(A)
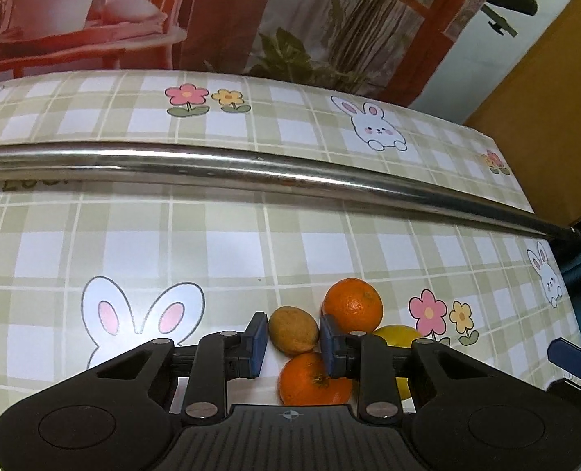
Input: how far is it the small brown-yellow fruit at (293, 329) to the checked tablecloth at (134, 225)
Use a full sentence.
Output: The estimated distance from the checked tablecloth at (134, 225) to the small brown-yellow fruit at (293, 329) is 11.7 cm.
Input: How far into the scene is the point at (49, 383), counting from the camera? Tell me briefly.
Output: The depth at the point at (49, 383) is 11.2 cm.
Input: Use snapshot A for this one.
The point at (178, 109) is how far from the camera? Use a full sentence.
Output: The camera sees the point at (178, 109) at a depth of 23.8 cm.
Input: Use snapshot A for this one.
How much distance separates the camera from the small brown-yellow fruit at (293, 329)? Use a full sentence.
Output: The picture puts the small brown-yellow fruit at (293, 329) at a depth of 15.4 cm.
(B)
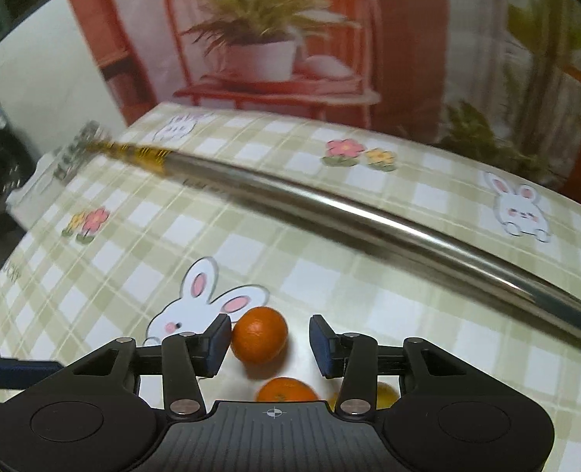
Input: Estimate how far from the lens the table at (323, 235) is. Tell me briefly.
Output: The depth at the table at (323, 235) is 23.5 cm.
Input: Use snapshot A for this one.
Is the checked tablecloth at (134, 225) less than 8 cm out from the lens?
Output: no
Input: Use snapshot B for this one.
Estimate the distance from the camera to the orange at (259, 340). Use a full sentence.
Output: The orange at (259, 340) appears at a camera distance of 14.1 cm.
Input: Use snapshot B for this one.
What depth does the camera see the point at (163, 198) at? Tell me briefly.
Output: The depth of the point at (163, 198) is 29.3 cm.
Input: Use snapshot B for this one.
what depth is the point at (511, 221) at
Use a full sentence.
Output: The point at (511, 221) lies at roughly 21.8 cm from the camera.
